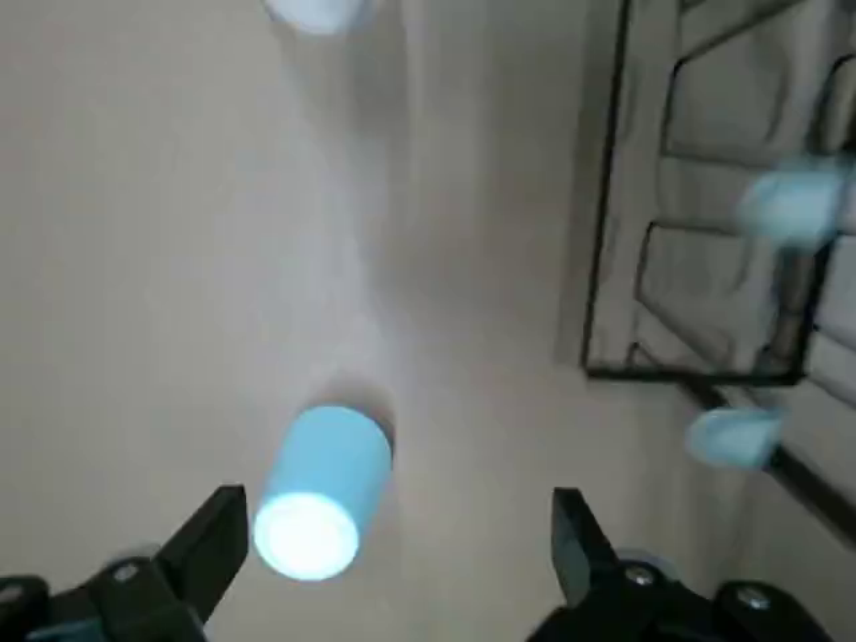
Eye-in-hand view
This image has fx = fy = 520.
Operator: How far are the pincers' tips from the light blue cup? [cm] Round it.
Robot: approximately 13 centimetres
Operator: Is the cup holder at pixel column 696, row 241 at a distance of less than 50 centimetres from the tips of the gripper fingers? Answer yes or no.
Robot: yes
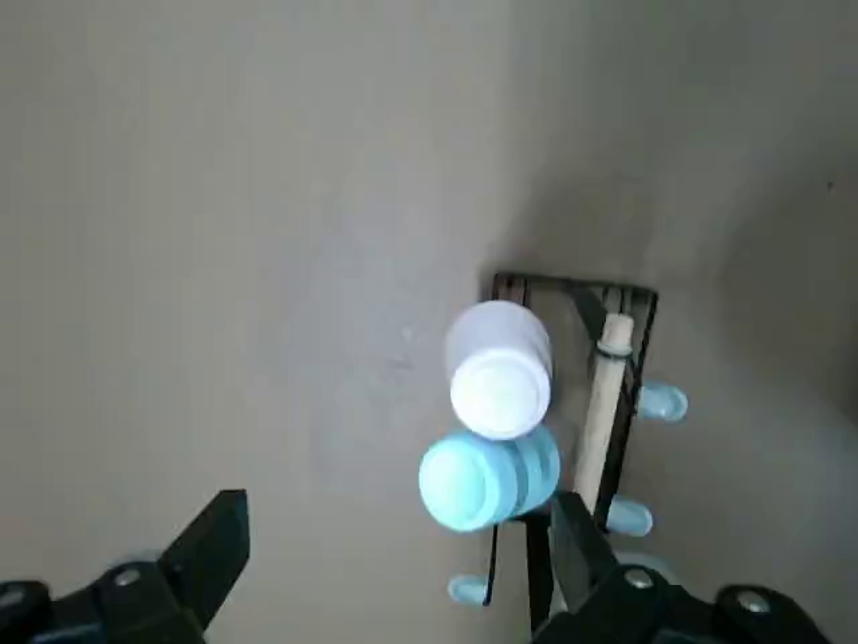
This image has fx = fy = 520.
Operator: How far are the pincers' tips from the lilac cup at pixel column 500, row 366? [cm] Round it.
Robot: approximately 14 centimetres
